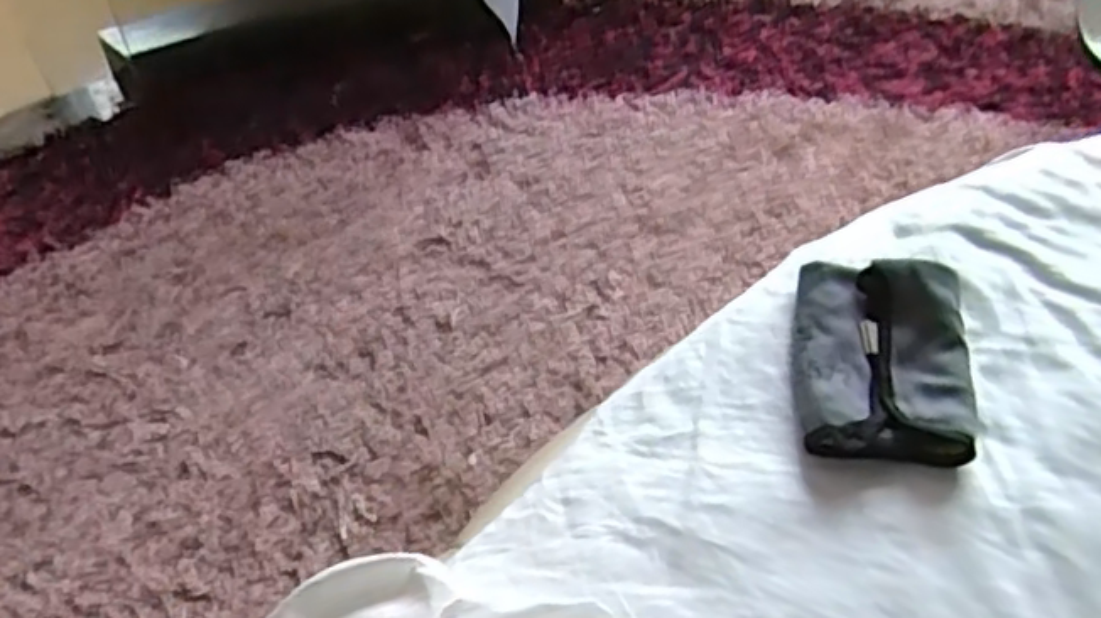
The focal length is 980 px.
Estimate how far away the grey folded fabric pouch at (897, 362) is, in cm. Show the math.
Edge pixels: (888, 259), (888, 460)
Physical span ≈ 13.0 cm
Span in pixels = 460 - 259 = 201 px
Distance = focal length × physical span / span in pixels = 980 × 13.0 / 201 = 63.4 cm
